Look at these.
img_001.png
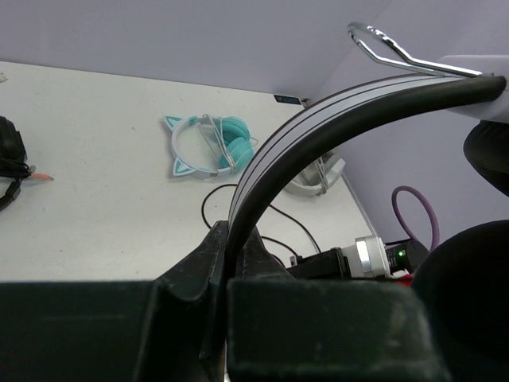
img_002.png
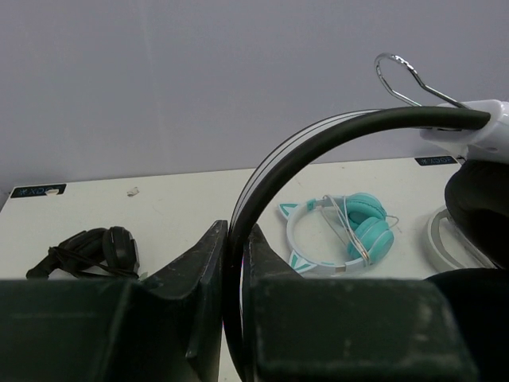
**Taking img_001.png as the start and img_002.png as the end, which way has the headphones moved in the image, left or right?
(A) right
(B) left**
(A) right

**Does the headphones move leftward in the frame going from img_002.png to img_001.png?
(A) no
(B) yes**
(B) yes

